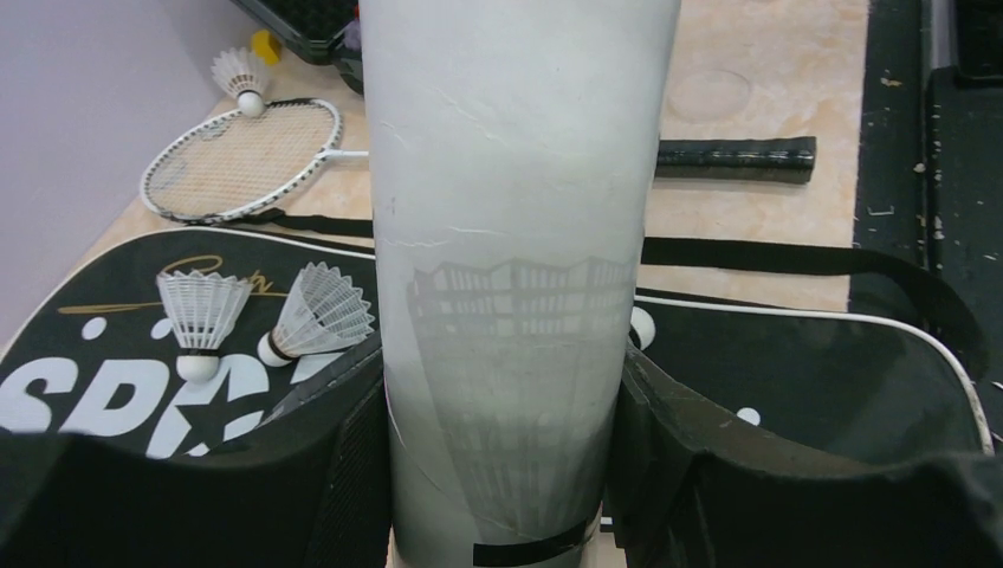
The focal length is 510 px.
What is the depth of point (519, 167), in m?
0.081
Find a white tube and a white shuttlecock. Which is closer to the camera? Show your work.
White tube: pixel (517, 83), depth ≈ 7.8 cm
White shuttlecock: pixel (204, 298), depth ≈ 37.1 cm
Comparison: 7.8 < 37.1
Answer: white tube
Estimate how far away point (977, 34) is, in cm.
35.9
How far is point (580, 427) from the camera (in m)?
0.098
